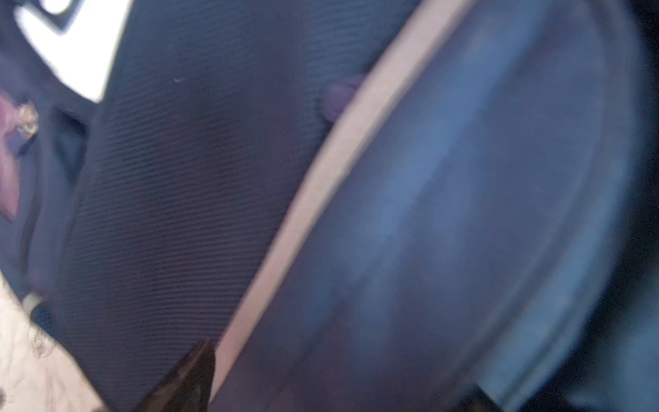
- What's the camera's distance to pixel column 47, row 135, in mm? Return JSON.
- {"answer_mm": 124}
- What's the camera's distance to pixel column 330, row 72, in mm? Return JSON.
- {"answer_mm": 74}
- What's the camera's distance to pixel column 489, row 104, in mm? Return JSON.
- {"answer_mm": 59}
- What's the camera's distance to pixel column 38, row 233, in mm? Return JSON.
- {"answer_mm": 149}
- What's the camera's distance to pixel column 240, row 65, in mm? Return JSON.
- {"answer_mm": 86}
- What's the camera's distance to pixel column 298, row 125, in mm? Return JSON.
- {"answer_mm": 79}
